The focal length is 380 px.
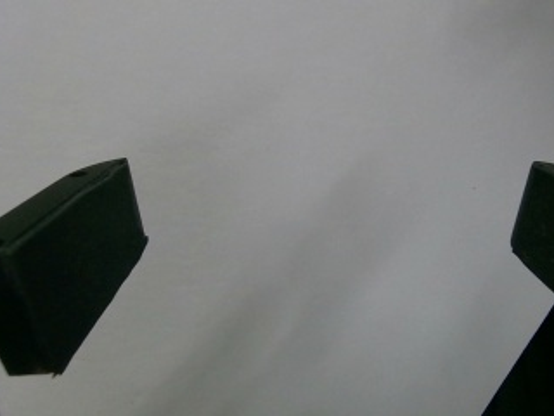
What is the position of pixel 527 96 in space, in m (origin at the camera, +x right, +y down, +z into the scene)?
(0.143, -0.064, 0.203)

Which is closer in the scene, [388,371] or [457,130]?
[388,371]

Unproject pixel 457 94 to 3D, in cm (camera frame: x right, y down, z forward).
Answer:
(10.2, -6.4, 20.4)

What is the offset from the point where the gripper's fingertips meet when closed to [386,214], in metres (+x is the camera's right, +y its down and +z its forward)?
(0.039, 0.007, 0.069)

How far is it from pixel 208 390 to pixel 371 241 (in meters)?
0.092

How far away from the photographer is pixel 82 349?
0.507ft

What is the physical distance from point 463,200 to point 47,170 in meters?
0.201

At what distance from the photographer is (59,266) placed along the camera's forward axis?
0.065m

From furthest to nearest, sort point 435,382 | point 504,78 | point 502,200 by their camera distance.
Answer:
point 504,78
point 502,200
point 435,382

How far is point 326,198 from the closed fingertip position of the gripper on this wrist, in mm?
73

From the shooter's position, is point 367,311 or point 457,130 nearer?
point 367,311

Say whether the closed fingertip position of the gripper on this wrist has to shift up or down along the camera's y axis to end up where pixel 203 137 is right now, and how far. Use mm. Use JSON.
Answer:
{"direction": "up", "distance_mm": 31}

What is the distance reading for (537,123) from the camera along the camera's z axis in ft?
0.642

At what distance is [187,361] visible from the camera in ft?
0.499

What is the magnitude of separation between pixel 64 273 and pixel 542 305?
0.597ft

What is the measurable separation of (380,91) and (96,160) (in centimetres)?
15.2

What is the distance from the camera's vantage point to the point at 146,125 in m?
0.197

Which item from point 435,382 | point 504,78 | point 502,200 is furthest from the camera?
point 504,78

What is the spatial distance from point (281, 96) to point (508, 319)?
155mm

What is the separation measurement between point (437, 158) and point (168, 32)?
0.168m

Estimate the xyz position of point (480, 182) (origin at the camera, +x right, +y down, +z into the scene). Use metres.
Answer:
(0.103, -0.013, 0.182)

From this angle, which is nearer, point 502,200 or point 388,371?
point 388,371

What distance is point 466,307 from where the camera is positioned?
15.8 cm

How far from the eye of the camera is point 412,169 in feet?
0.608

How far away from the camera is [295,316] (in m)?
0.158

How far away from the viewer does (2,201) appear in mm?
181

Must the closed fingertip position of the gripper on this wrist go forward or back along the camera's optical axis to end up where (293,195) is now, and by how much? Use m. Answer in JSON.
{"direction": "forward", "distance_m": 0.074}
